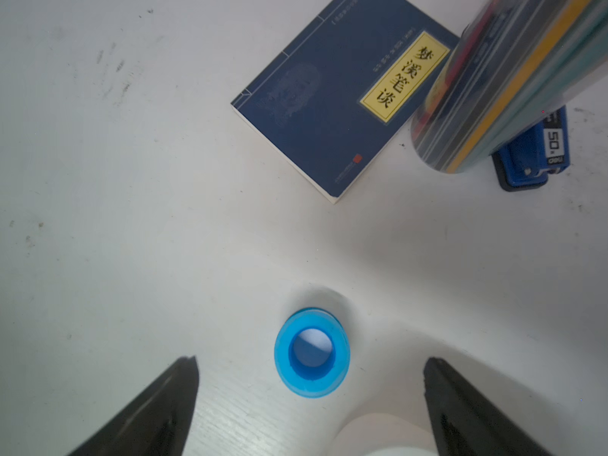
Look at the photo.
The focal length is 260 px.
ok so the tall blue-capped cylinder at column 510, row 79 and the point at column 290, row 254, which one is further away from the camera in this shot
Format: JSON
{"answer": "point at column 290, row 254"}

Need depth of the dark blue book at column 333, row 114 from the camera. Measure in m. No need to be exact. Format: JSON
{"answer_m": 0.23}

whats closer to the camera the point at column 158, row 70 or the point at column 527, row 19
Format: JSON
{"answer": "point at column 527, row 19"}

